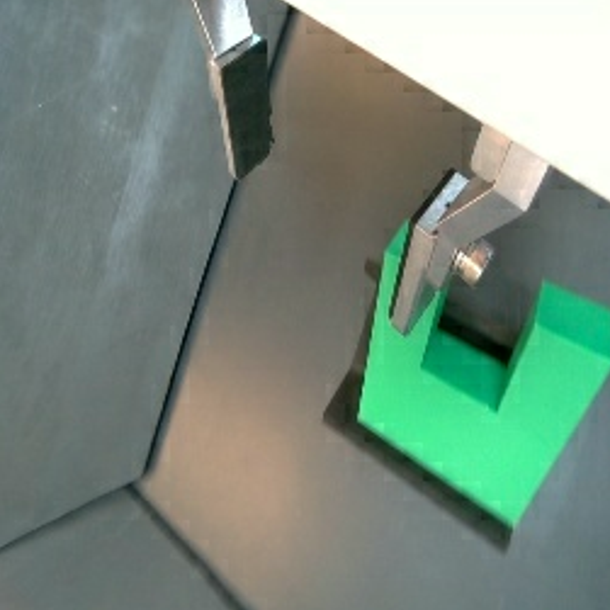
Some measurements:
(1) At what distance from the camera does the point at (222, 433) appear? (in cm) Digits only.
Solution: 32.8
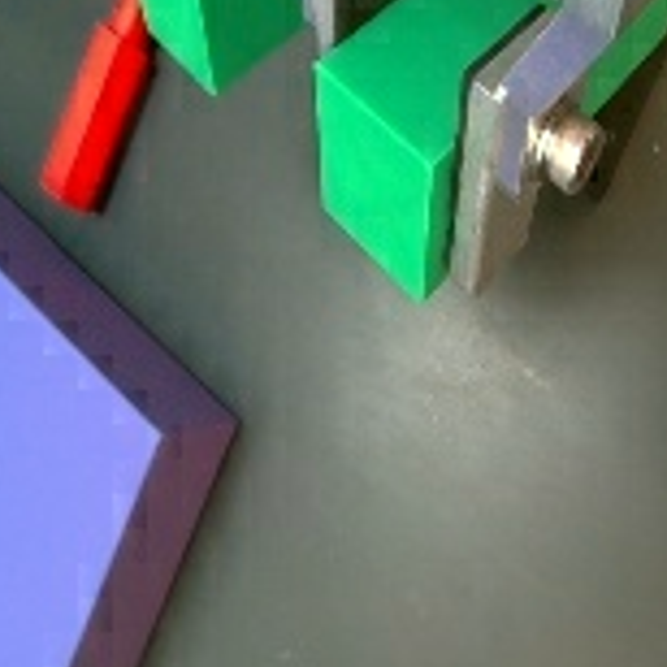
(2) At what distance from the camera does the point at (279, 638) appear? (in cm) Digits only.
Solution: 26.2
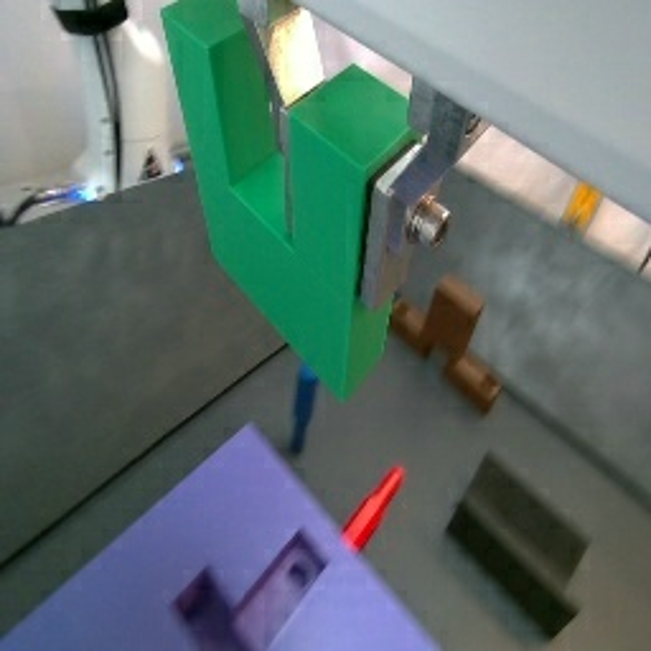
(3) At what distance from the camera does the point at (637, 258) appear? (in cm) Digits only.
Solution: 58.9
